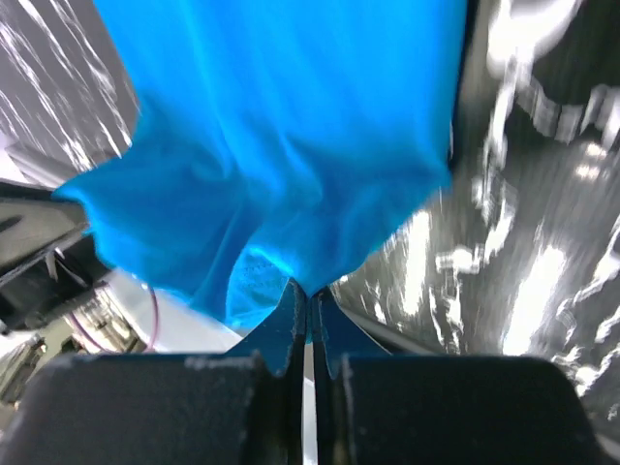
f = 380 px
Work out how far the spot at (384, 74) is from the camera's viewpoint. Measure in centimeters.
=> approximately 14.0 centimeters
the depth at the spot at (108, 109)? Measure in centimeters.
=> approximately 31.0 centimeters
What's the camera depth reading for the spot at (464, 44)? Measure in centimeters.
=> approximately 12.5 centimeters
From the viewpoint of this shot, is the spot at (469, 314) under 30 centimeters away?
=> yes
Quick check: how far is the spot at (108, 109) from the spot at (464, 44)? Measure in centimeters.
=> approximately 29.0 centimeters
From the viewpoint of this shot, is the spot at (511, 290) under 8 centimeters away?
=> no
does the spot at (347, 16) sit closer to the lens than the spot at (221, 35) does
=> yes
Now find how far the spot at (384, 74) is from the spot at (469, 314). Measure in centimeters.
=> approximately 13.3 centimeters
